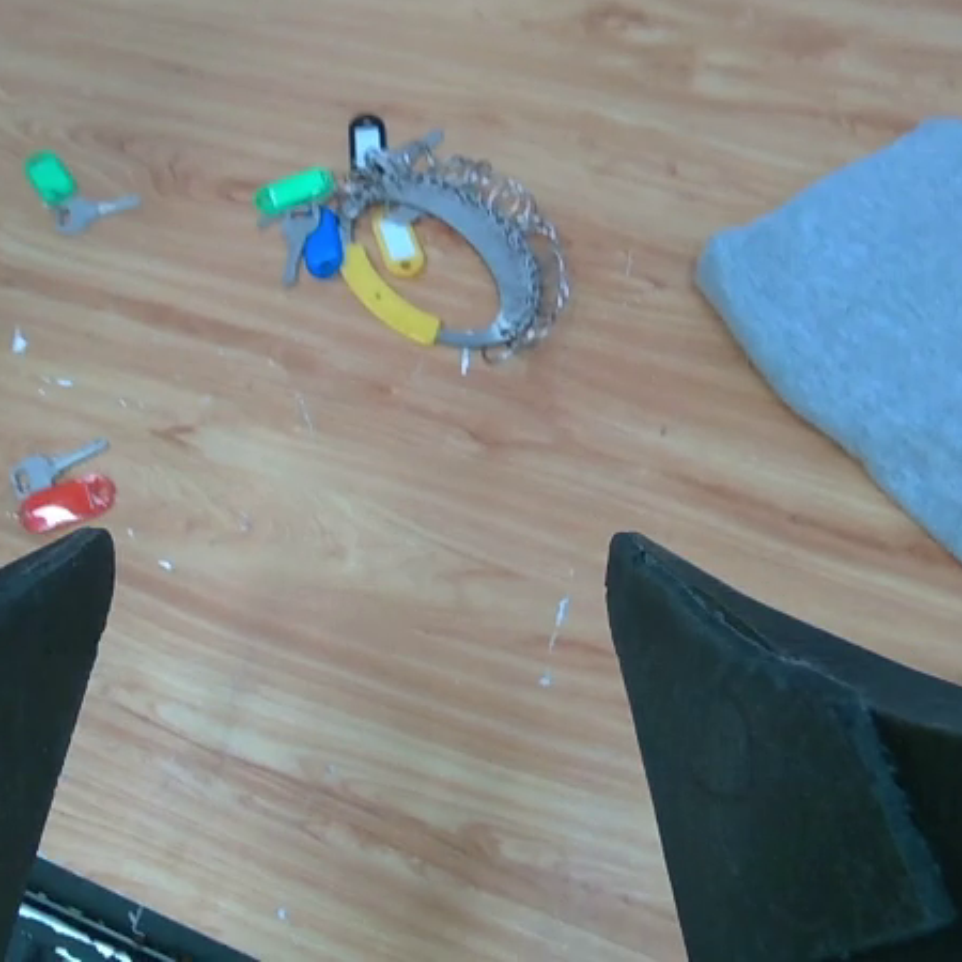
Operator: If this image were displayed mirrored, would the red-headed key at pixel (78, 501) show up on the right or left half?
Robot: right
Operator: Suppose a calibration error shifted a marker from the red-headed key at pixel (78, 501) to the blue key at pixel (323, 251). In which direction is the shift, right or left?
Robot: right
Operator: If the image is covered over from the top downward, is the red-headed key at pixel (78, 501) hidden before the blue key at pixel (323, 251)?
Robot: no
